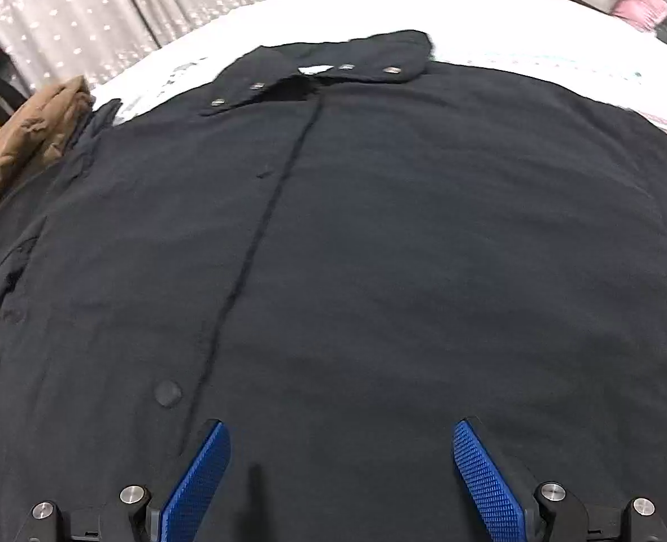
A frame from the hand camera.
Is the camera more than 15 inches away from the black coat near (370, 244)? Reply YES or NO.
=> NO
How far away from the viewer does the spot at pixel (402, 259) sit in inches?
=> About 6.5 inches
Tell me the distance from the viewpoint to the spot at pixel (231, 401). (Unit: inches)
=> About 5.7 inches
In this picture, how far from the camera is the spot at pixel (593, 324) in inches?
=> About 4.8 inches
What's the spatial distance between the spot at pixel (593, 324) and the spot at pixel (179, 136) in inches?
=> About 14.4 inches
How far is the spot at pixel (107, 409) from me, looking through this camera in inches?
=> About 6.2 inches
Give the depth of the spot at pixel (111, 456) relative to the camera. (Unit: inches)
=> About 5.5 inches
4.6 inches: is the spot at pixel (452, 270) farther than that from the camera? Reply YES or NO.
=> YES
